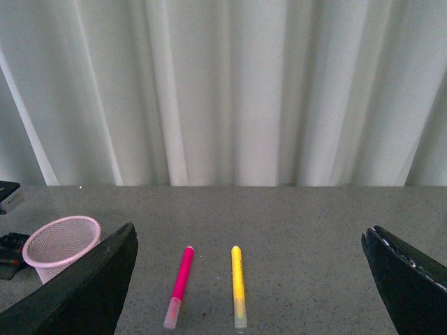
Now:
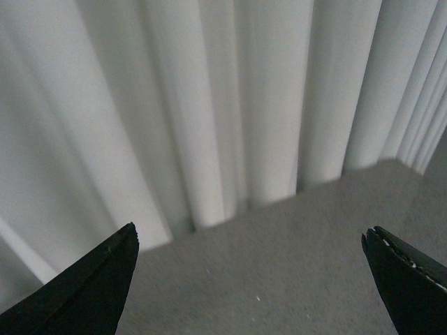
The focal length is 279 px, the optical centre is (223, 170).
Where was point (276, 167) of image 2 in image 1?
[392, 147]
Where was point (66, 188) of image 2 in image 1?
[219, 107]
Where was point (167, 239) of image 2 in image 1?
[273, 182]
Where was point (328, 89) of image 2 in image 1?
out of view
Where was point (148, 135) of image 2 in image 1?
[292, 82]
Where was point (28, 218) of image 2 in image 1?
[191, 116]
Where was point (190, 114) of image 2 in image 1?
[333, 69]
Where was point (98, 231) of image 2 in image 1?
[223, 156]
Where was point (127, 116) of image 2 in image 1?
[286, 56]
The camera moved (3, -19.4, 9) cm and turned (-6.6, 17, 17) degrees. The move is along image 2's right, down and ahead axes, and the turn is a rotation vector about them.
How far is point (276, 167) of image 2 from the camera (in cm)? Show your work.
In image 1: (392, 147)
Lens distortion: small
Without the rotation = (392, 147) rotated by (6.6, -17, -17) degrees = (280, 86)
Disparity in y = 86 − 167 = -81 px
Pixels from centre = 86 − 170 = -84 px
Depth = (focal length × move down − pixels from centre × move ahead) / disparity = (279 × (-19.4) − (-84) × 9) / (-81) = (-5412.6 − (-756)) / (-81) = -4656.6 / (-81) = 57.5 cm
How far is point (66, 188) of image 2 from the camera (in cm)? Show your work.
In image 1: (219, 107)
Lens distortion: small
Without the rotation = (219, 107) rotated by (6.6, -17, -17) degrees = (107, 85)
Disparity in y = 85 − 188 = -103 px
Pixels from centre = 85 − 170 = -85 px
Depth = (focal length × move down − pixels from centre × move ahead) / disparity = (279 × (-19.4) − (-85) × 9) / (-103) = (-5412.6 − (-765)) / (-103) = -4647.6 / (-103) = 45.1 cm
